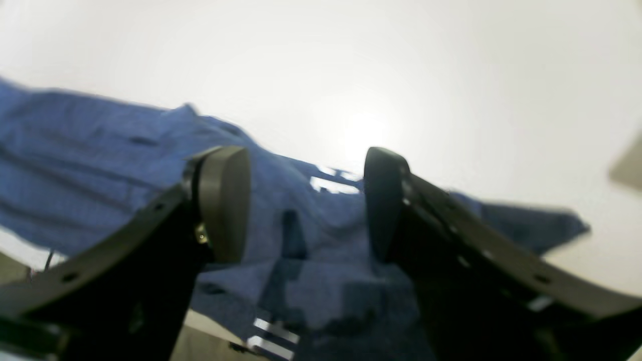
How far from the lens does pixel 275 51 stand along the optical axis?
251 mm

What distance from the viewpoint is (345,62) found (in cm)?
24.0

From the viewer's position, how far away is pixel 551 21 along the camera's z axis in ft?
0.72

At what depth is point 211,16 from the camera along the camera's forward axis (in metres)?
0.26

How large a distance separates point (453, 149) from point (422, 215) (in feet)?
0.55

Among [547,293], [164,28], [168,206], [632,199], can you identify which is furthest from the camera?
[164,28]

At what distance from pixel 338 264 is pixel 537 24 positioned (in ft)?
0.82

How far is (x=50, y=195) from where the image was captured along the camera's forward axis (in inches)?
10.34

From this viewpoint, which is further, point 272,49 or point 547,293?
point 272,49

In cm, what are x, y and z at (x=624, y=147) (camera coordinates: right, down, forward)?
(22.6, -2.5, 20.1)

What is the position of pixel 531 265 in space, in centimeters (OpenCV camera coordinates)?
(4.2, 1.7, 5.5)

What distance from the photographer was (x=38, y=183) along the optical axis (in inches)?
10.47

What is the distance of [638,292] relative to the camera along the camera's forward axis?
0.19 metres

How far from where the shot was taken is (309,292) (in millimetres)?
210

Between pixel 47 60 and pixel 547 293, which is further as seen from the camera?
pixel 47 60

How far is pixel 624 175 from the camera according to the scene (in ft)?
0.65

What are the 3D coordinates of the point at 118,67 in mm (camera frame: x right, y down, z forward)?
(-204, -114, 273)

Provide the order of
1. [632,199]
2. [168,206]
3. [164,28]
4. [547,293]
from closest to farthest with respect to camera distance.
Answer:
1. [547,293]
2. [168,206]
3. [632,199]
4. [164,28]

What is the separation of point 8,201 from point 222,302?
0.814ft

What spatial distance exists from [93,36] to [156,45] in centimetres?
7.9

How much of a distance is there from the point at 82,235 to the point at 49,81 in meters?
0.17

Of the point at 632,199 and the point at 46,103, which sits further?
the point at 46,103

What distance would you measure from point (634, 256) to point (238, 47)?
1.169ft
